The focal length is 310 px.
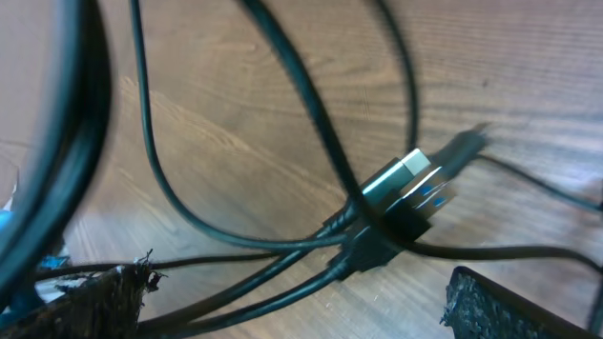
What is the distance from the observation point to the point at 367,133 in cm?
28.5

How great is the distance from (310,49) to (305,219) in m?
0.191

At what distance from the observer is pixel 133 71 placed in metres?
0.667

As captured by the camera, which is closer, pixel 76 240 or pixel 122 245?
pixel 122 245

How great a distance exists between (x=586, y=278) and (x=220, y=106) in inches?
16.12

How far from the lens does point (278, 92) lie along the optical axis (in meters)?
0.369

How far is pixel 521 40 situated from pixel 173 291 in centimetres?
47.4

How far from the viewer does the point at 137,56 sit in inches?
26.33

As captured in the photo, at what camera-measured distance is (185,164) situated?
466 mm

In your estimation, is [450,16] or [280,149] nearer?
[450,16]

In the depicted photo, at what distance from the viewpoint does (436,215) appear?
9.29 inches

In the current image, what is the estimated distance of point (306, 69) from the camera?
13.66 inches

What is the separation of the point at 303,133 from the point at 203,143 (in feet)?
0.600

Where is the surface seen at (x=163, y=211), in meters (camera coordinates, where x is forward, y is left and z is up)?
(0.479, 0.215, -0.066)

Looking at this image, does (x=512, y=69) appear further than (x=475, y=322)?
Yes

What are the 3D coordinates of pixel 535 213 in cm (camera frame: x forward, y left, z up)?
(20.0, -15.1, -2.9)

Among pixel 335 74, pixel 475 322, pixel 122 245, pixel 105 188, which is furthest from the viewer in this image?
pixel 105 188

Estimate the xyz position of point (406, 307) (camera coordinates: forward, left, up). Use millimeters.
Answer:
(237, -80, -105)

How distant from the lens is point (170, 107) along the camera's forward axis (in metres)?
0.530

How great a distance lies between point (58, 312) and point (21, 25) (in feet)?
2.615

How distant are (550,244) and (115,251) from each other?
621mm

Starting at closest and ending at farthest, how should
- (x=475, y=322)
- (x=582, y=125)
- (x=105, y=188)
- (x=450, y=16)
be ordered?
(x=475, y=322) < (x=582, y=125) < (x=450, y=16) < (x=105, y=188)

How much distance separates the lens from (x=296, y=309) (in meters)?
0.298
